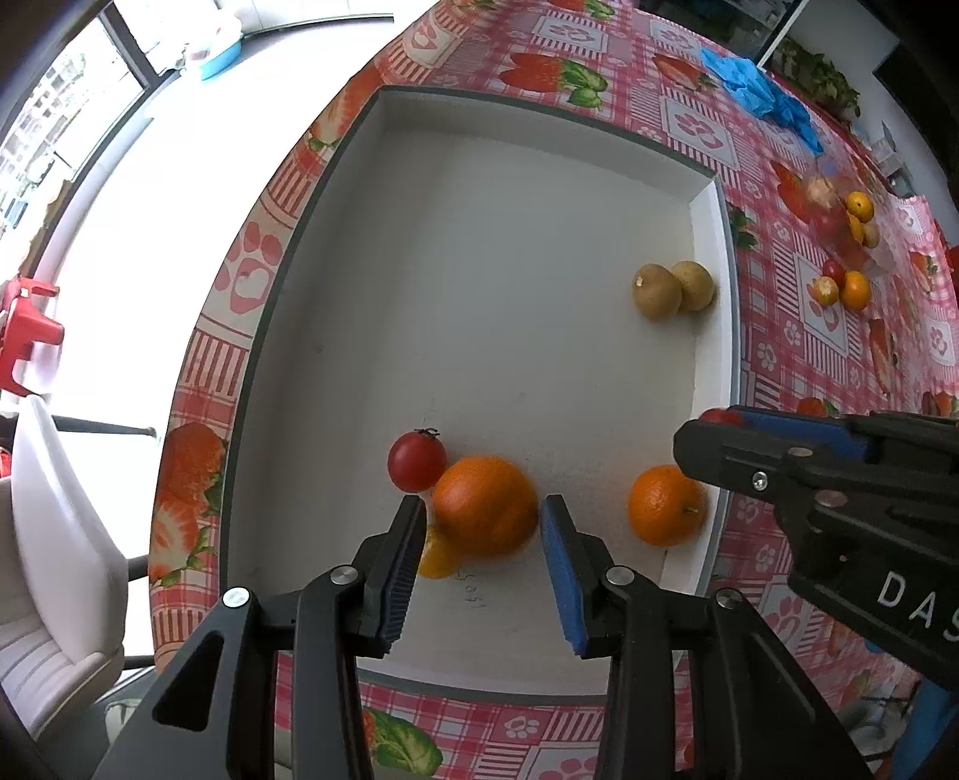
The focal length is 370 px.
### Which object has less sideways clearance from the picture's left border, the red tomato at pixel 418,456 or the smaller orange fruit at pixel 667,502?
the red tomato

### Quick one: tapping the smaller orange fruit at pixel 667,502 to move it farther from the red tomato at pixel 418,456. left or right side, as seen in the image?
left

